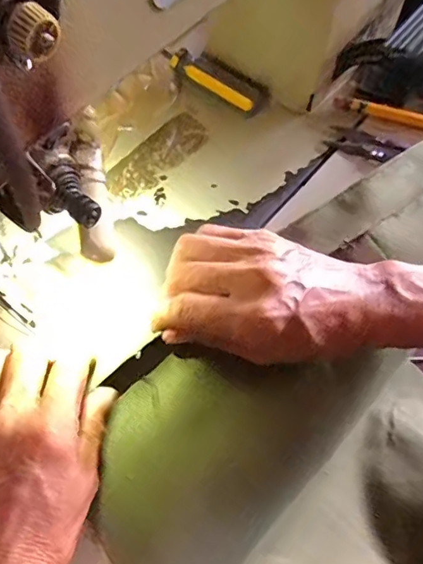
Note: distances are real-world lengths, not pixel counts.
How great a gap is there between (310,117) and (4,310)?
0.940 feet

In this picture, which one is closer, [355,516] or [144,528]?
[144,528]

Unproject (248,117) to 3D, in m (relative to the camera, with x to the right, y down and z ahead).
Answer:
(0.029, -0.134, 0.432)

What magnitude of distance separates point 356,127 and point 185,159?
0.463ft

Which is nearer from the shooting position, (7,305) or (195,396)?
(195,396)

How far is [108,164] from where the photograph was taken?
1.315 feet

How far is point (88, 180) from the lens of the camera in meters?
0.252

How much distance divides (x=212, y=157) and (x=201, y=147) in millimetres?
13

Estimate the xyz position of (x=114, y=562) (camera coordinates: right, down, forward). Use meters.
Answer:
(-0.054, 0.155, 0.268)

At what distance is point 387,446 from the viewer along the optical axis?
0.469 metres

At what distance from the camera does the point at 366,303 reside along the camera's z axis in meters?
0.295

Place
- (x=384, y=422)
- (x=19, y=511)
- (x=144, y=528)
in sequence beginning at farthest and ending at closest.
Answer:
(x=384, y=422) → (x=144, y=528) → (x=19, y=511)

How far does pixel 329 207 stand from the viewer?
0.369 metres

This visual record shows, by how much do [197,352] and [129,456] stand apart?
0.243 feet

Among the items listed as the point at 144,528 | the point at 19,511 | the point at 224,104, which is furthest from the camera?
the point at 224,104

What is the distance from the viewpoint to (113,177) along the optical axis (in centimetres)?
39.8

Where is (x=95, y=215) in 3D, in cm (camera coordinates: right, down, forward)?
(-5.3, -3.0, 23.0)

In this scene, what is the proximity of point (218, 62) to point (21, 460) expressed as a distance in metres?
0.344

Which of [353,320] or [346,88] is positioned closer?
[353,320]

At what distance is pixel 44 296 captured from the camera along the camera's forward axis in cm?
34.1

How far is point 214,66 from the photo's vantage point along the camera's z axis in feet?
1.408

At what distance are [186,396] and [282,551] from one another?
18.0cm

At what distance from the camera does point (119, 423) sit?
0.296 metres
